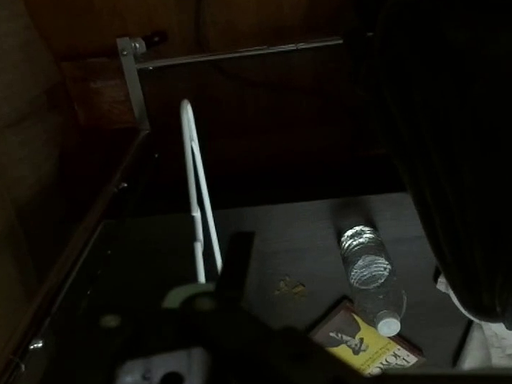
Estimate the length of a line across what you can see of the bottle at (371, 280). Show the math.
Physical span ~ 6.4 cm
Edge pixels: (350, 290), (393, 272)
Span in pixels = sqrt((393 - 350)**2 + (290 - 272)**2) = 47 px
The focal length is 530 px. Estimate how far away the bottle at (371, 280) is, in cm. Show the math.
Depth = focal length * physical span / span in pixels = 530 * 6.4 / 47 = 72.2 cm
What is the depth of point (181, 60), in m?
1.031
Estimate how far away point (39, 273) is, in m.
0.908
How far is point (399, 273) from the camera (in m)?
0.820
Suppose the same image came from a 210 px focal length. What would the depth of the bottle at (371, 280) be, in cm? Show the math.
Depth = focal length * physical span / span in pixels = 210 * 6.4 / 47 = 28.6 cm
